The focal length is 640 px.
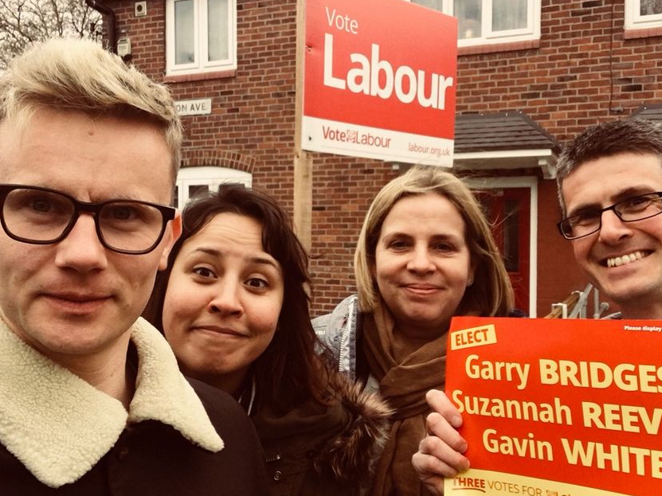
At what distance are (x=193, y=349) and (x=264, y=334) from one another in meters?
0.21

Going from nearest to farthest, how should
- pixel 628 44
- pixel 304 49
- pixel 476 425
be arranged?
1. pixel 476 425
2. pixel 304 49
3. pixel 628 44

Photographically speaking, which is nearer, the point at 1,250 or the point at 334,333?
the point at 1,250

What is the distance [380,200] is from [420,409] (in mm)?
866

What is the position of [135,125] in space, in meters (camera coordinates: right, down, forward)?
(-0.35, -0.22, 1.14)

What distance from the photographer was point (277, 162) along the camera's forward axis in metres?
9.46

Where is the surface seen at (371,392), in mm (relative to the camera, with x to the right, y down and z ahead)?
(155, 551, 2430)

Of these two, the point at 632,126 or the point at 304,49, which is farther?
the point at 304,49

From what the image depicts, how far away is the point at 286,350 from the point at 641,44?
24.8 feet

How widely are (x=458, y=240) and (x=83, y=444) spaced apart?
1.74m

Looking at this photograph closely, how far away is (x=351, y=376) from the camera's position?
8.33 feet

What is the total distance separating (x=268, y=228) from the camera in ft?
6.39

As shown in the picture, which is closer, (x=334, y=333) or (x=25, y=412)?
(x=25, y=412)

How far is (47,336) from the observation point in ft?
3.50

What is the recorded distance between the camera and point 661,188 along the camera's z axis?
180 centimetres

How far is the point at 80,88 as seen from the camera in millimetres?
1075

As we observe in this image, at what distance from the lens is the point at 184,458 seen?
125 cm

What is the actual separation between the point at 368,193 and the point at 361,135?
4.64m

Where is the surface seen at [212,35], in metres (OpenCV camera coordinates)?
(-1.87, -3.35, 10.05)

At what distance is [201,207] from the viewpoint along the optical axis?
2.01 m

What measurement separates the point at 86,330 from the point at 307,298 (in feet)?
3.38

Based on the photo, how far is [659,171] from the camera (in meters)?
1.80

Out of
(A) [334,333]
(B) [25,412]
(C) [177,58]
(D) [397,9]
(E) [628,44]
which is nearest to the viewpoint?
(B) [25,412]
